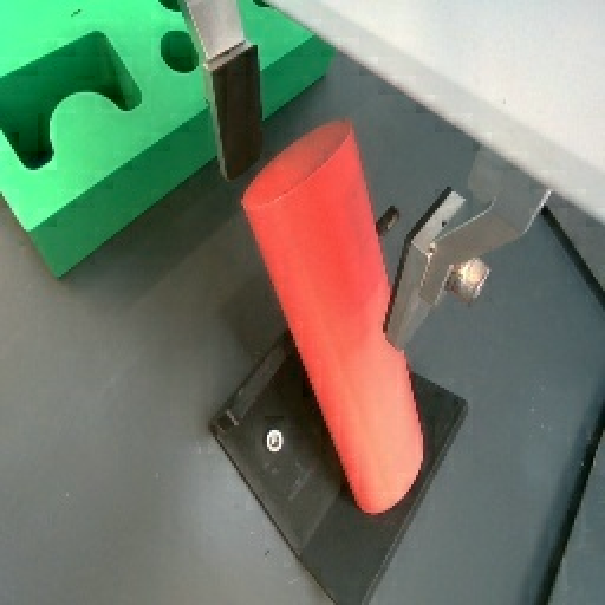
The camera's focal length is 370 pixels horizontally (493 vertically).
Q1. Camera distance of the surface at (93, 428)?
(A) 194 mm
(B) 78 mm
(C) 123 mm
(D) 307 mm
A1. A

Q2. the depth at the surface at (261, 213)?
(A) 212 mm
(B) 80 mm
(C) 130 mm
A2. C

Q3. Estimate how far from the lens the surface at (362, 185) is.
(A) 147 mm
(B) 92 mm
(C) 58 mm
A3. A

